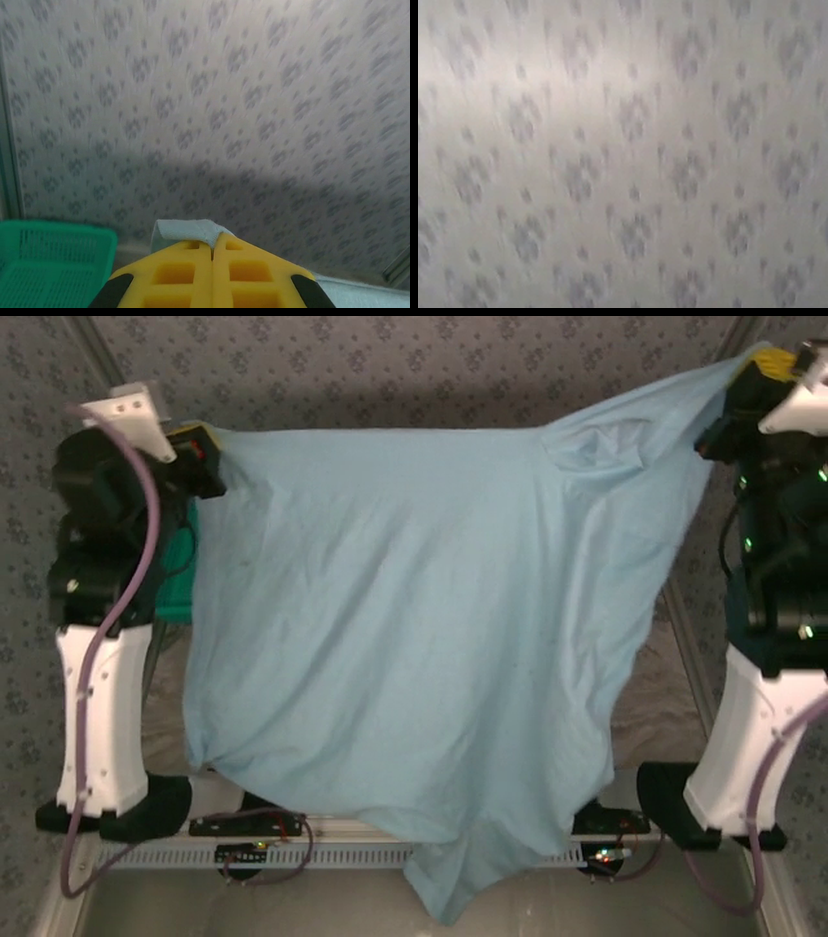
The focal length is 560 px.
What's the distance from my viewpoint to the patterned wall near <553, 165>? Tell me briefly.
Estimated at 598 mm.
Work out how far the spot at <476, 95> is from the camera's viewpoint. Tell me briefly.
Approximately 593 mm.
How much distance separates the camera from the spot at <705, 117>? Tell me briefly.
Maybe 604 mm.
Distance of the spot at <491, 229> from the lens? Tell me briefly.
Around 597 mm.
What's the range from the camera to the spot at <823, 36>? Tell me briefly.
I'd say 606 mm.
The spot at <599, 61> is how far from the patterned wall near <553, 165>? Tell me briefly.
Looks like 119 mm.
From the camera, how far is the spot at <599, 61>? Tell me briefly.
I'd say 597 mm.
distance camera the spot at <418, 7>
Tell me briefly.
Roughly 588 mm.
